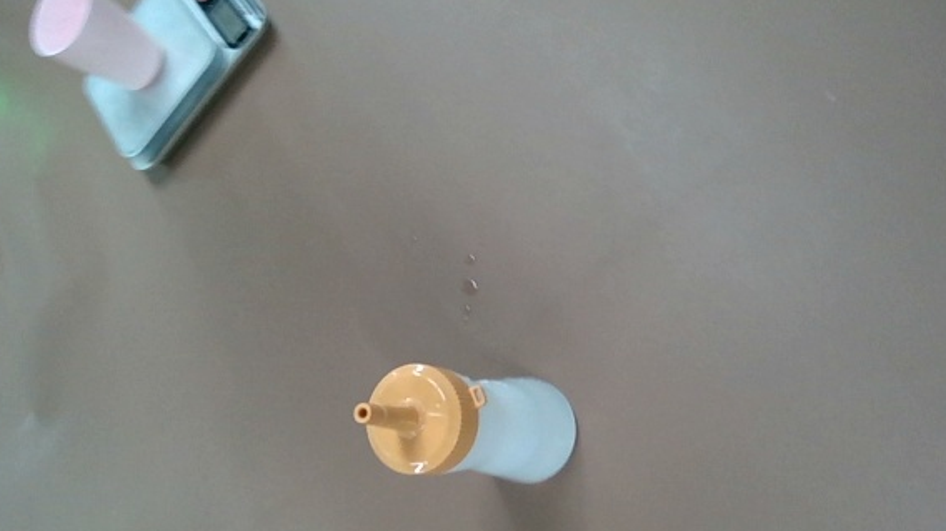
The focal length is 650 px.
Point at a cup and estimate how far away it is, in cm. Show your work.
Position in the image: (89, 30)
Edge pixels: (84, 71), (113, 0)
Span in the image = √((113 - 84)² + (71 - 0)²) = 77 px
Real span ≈ 6.7 cm
Distance from the camera = focal length · real span / span in the image = 650 · 6.7 / 77 = 56.6 cm
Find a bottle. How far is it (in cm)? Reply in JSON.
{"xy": [487, 425], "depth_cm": 31.7}
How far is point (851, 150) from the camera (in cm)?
37.9
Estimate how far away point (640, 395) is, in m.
0.415
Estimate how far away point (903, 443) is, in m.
0.349
